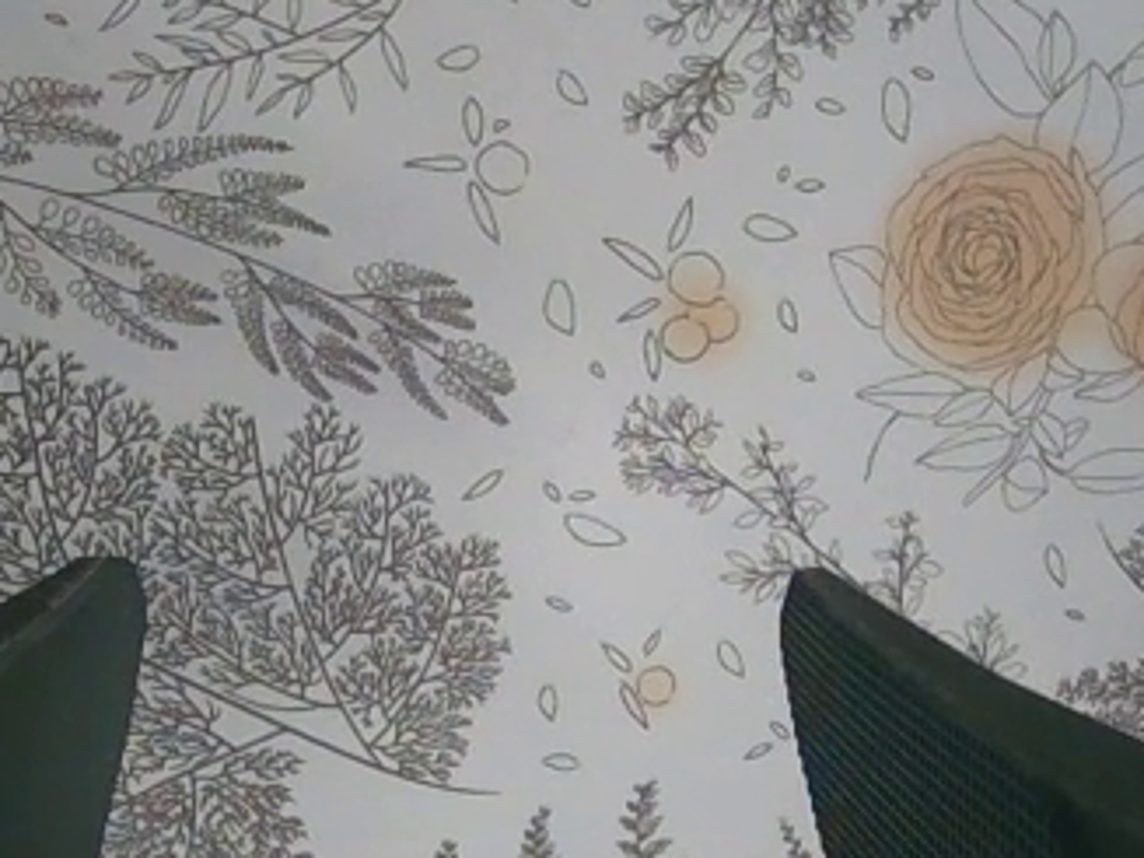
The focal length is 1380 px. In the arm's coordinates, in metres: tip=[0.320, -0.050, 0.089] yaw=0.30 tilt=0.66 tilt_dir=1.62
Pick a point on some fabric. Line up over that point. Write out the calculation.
Fabric: pixel (477, 124)
Where the gripper would land: (368, 435)
Offset right in the picture ≈ 0.018 m
Offset up in the picture ≈ 0.049 m
Picture right, in the arm's axes = (cos(yaw), sin(yaw)) = (cos(0.30), sin(0.30)) = (0.955, 0.296)
Picture up, in the arm's axes = (-sin(yaw), cos(yaw)) = (-0.296, 0.955)
Move = offset right · picture right + offset up · picture up = 0.018 · (0.955, 0.296) + 0.049 · (-0.296, 0.955) = (0.003, 0.052) m
New position = tip + move = (0.320, -0.050) + (0.003, 0.052) = (0.323, 0.002) m
Length of the move = √(0.003² + 0.052²) = 0.052 m
Lined up before moving (within 0.02 m)? 0.052 ≥ 0.02, so no
